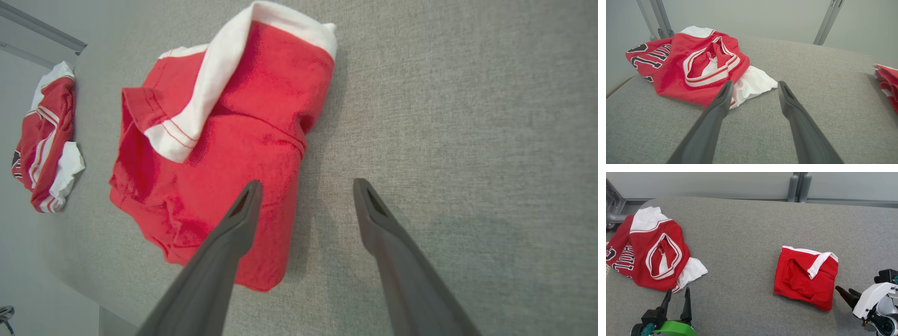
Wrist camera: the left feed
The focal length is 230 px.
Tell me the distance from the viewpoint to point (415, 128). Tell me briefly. About 0.131 m from the camera.
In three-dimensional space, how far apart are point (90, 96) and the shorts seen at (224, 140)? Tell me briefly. 0.358 m or so.
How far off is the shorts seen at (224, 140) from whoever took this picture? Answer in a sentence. It's roughly 0.144 m from the lens.
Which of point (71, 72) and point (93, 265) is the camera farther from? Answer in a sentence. Point (71, 72) is farther.
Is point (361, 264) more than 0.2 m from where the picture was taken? no
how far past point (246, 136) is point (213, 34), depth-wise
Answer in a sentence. That's about 0.088 m.
